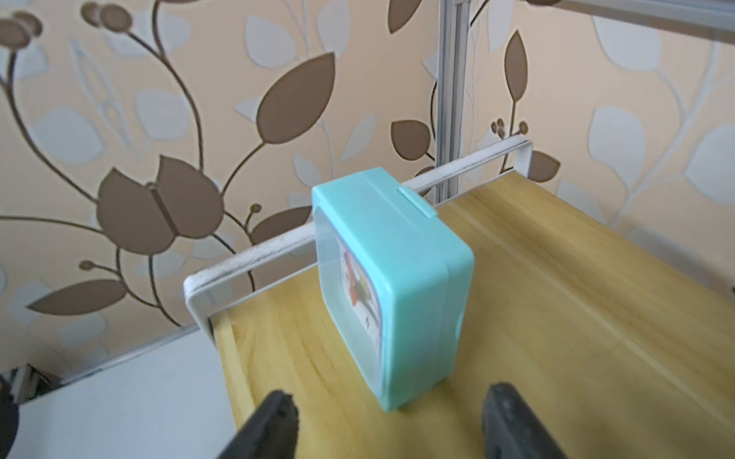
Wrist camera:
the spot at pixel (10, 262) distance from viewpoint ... 47 centimetres
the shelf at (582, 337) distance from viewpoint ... 14 centimetres
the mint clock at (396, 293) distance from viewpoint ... 10 centimetres
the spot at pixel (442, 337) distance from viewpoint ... 12 centimetres
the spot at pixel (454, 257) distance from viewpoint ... 10 centimetres
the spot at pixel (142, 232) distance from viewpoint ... 52 centimetres
